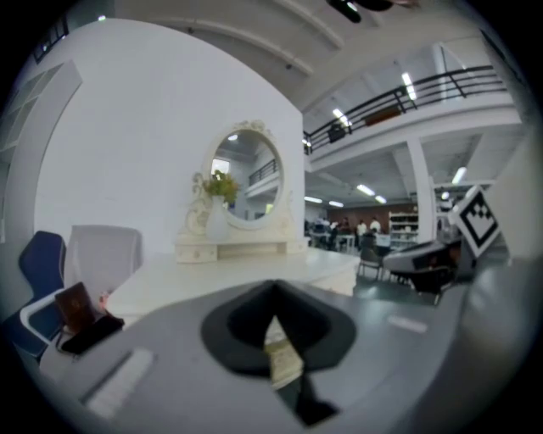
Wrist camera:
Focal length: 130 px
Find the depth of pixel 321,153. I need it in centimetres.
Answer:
288 cm
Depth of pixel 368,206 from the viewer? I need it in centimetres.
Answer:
605 cm
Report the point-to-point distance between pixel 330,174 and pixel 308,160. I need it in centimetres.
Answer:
101 cm
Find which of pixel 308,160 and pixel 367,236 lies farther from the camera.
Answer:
pixel 367,236
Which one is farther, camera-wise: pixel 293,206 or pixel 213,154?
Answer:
pixel 293,206
